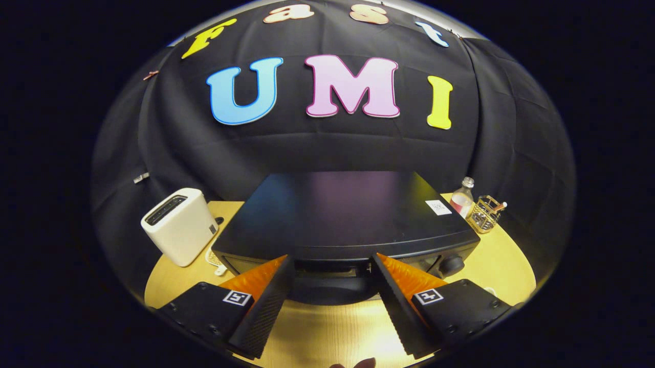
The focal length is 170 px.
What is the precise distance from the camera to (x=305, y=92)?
0.49 meters

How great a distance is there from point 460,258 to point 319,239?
184mm

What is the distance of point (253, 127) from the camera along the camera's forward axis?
53.7 cm

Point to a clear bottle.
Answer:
[462,198]

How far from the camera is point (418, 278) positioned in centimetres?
9.0

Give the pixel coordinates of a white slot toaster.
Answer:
[178,225]

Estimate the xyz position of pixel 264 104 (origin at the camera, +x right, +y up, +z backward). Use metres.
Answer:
(-0.245, 0.361, -0.496)

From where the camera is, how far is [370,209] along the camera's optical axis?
0.21 metres

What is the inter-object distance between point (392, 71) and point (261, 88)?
0.50 metres

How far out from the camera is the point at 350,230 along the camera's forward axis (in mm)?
177

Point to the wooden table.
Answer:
(504, 265)

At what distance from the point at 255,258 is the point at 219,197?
2.314 ft

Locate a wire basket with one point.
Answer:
(485, 213)

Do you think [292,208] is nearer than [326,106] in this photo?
Yes

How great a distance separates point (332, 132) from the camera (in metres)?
0.59

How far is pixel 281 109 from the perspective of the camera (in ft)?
1.70

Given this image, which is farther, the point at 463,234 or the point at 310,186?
the point at 310,186

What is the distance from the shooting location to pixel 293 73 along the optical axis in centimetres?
44.4

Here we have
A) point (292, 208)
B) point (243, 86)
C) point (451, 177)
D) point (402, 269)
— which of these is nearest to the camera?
point (402, 269)

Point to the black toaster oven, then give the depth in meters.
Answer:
(343, 219), 0.196 meters

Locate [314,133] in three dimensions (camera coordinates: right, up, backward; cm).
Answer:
(-6.3, 24.1, -58.2)

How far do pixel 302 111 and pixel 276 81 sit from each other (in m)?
0.17
